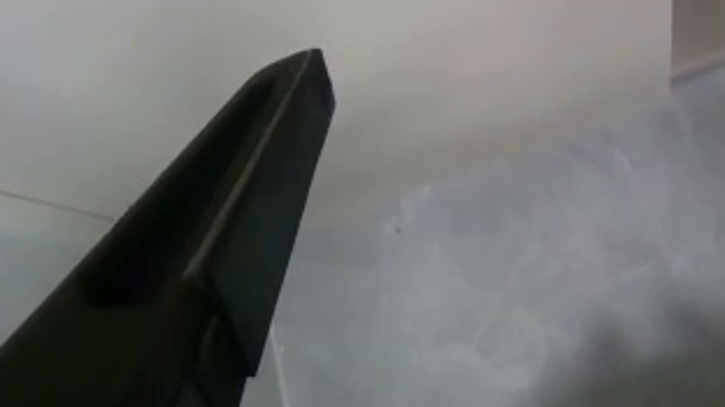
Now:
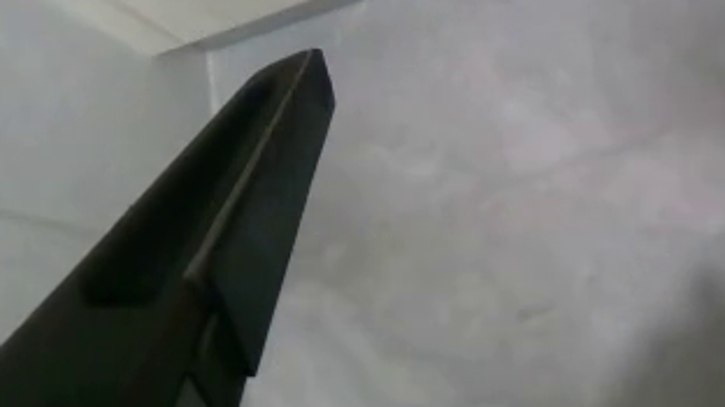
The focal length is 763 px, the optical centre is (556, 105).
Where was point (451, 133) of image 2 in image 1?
[559, 336]
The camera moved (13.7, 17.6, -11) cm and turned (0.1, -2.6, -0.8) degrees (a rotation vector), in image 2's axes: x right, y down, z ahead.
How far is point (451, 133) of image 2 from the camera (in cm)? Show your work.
Match in image 1: (559, 336)
Lens distortion: small
With the camera's turn undone = (559, 336) rotated by (-0.1, 2.6, 0.8) degrees = (590, 338)
Shift in y = 338 - 133 = 205 px
Pixels from centre = 338 - 105 = 233 px
Depth = (focal length · move down - pixels from centre · move ahead) / shift = (763 · 17.6 - 233 · (-11)) / 205 = (13428.8 - (-2563)) / 205 = 15991.8 / 205 = 78.0 cm
